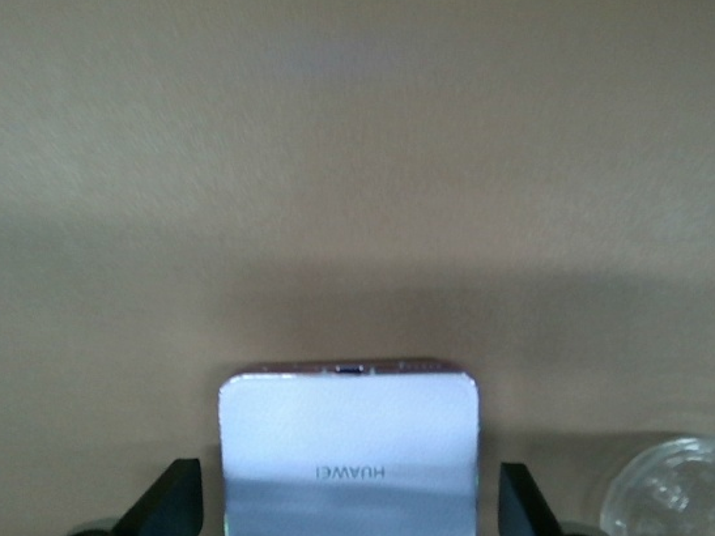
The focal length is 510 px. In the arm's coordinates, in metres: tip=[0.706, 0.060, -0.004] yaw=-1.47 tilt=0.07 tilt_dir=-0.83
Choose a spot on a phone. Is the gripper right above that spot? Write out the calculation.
Phone: at (348, 486)
Spot straight below the gripper: (355, 475)
Offset right in the image ≈ -0.001 m
Offset up in the image ≈ 0.006 m (as if seen from straight overhead; perspective puts the point's pixel below the landing spot)
Image right, in the arm's axes = (cos(yaw), sin(yaw)) = (cos(-1.47), sin(-1.47)) = (0.101, -0.995)
Image up, in the arm's axes = (-sin(yaw), cos(yaw)) = (0.995, 0.101)
Move = offset right × image right + offset up × image up = -0.001 × (0.101, -0.995) + 0.006 × (0.995, 0.101) = (0.006, 0.002) m
Target = tip + move = (0.706, 0.060) + (0.006, 0.002) = (0.712, 0.062) m
Length of the move = √(0.006² + 0.002²) = 0.006 m
Lined up (within 0.02 m)? 0.006 < 0.02, so yes
